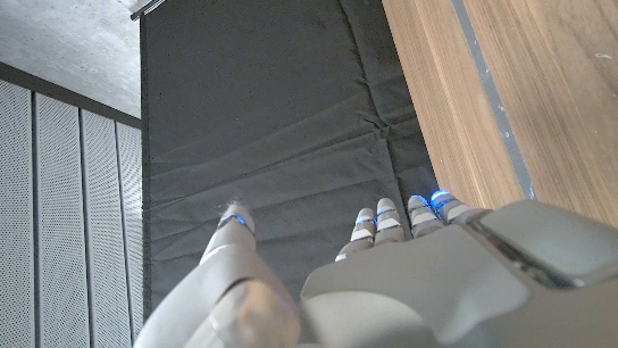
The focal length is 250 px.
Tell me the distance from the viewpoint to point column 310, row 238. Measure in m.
0.641 metres.

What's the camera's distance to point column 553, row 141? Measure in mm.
169 millimetres.

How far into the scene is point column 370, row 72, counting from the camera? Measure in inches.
25.1 inches.

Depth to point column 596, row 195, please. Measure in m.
0.145 metres.

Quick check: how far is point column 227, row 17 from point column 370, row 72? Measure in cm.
54.7 centimetres.

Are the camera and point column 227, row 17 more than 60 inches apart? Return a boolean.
False

